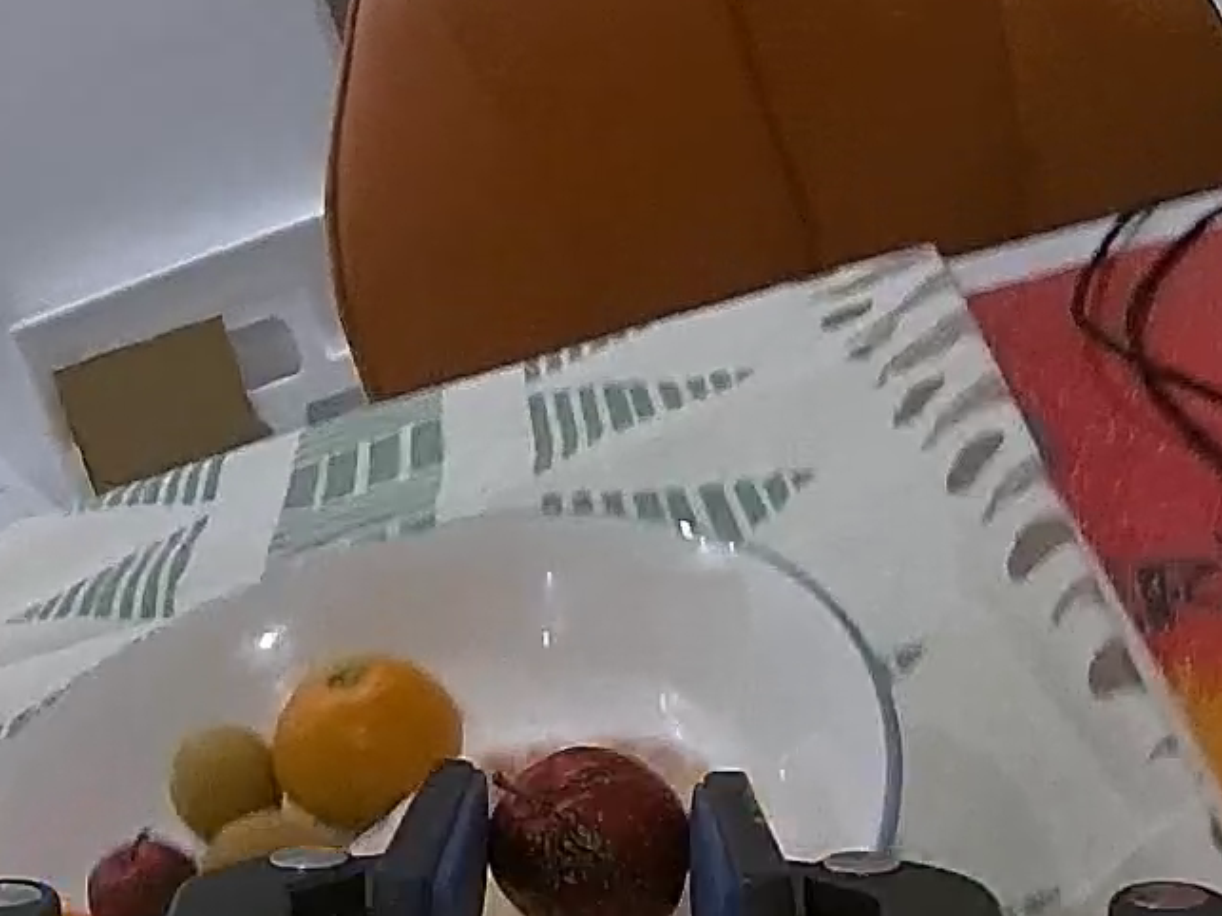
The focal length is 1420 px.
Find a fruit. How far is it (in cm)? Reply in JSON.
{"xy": [362, 734], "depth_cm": 27.3}
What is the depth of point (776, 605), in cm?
26.1
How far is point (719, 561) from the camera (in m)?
0.28
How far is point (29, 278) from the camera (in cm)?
169.6
